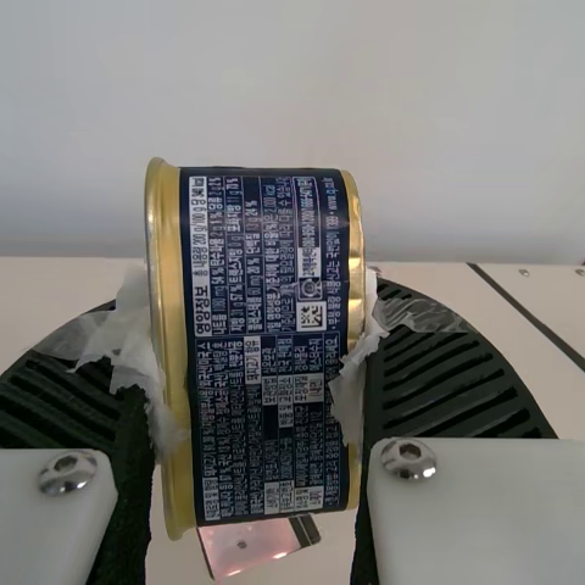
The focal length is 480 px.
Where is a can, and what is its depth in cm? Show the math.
Position in the image: (257, 291)
Edges: (250, 169), (271, 517)
Span in the image = √((271 - 250)² + (517 - 169)²) = 349 px
Physical span ≈ 8.0 cm
Depth = focal length · physical span / span in the image = 480 · 8.0 / 349 = 11.0 cm
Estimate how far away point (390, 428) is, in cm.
8.2
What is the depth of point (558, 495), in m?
0.062
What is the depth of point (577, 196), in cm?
64.2
